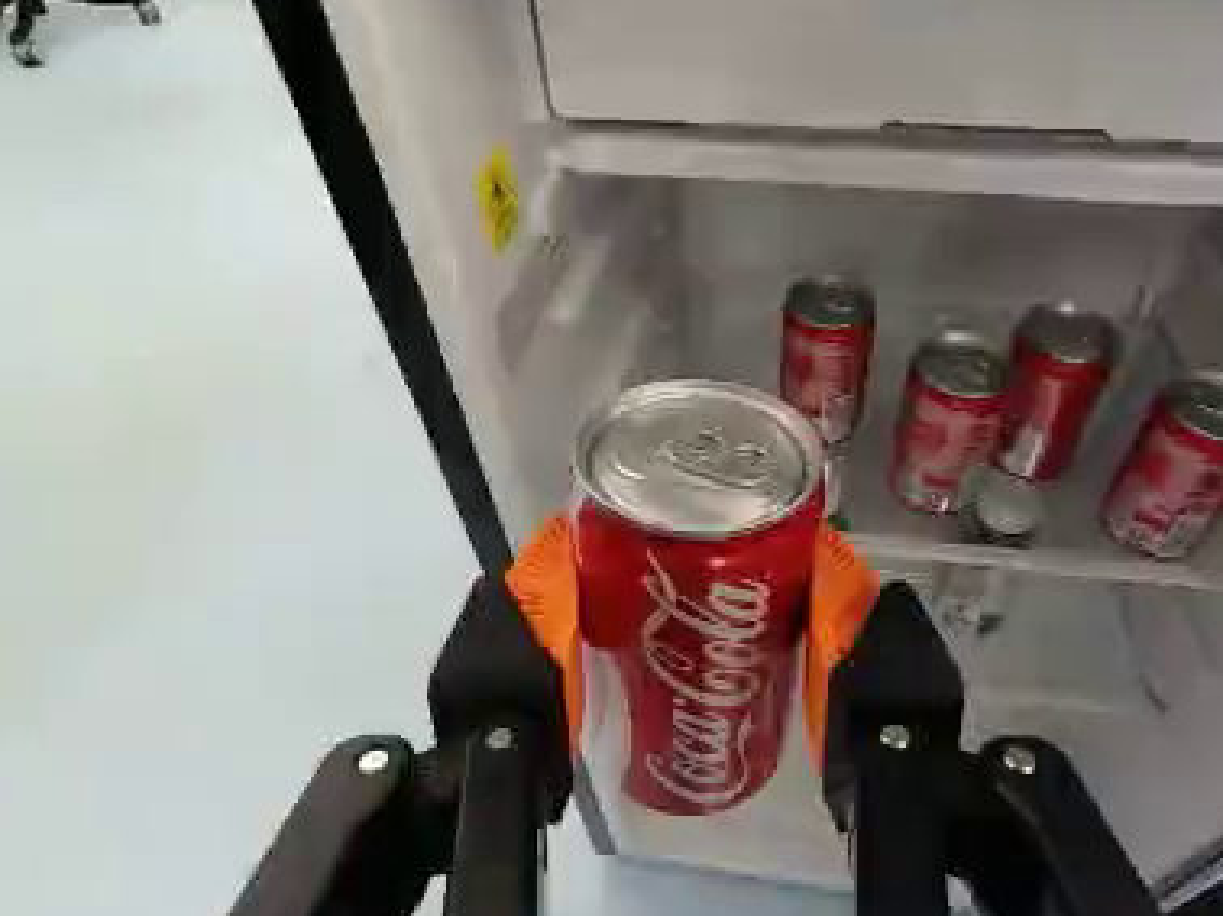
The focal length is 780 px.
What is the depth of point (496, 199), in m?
0.270
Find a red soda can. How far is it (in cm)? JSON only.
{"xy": [1208, 428], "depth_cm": 39.3}
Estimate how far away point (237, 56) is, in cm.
213.1
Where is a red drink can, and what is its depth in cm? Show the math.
Position in the image: (949, 419)
Edge pixels: (931, 509), (966, 331)
Span in pixels = sqrt((966 - 931)^2 + (509 - 331)^2) = 181 px
Physical span: about 10.7 cm
Distance from the camera = focal length * physical span / span in pixels = 780 * 10.7 / 181 = 46.1 cm
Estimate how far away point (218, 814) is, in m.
0.726
